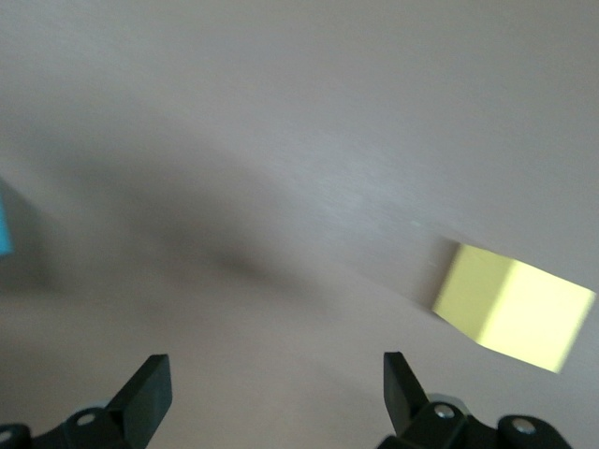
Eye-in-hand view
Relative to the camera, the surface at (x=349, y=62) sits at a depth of 0.26 metres.
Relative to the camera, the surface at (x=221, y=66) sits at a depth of 0.25 metres.
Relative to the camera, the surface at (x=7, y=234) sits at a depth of 0.26 metres.
